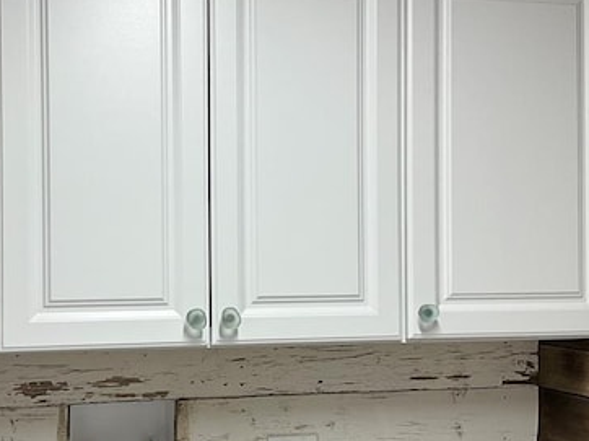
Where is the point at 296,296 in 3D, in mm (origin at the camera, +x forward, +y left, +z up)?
(1642, -4, -128)

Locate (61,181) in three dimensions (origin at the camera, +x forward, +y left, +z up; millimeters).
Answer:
(1526, 369, 62)

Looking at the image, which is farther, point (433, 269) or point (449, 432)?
point (449, 432)

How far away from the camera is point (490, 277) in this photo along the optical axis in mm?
1752

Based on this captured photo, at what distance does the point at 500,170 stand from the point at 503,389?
56 cm

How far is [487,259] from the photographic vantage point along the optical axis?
175cm

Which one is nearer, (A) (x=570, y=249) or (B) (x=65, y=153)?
(B) (x=65, y=153)

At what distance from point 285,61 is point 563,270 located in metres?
0.63

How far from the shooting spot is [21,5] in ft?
4.97

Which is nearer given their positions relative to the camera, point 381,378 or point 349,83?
point 349,83

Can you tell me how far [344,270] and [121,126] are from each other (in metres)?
0.45

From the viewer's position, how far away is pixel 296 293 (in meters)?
1.64

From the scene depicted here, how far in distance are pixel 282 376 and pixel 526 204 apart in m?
0.57

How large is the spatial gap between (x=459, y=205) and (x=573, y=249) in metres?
0.23

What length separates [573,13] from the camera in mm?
1828

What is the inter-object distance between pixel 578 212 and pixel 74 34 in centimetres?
94

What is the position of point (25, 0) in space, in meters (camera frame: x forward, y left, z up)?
(1.52, 0.42, 0.34)

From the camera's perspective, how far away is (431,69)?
5.67 ft

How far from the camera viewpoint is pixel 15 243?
4.91 ft

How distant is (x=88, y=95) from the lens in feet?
5.07

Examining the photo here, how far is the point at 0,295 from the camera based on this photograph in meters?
1.49
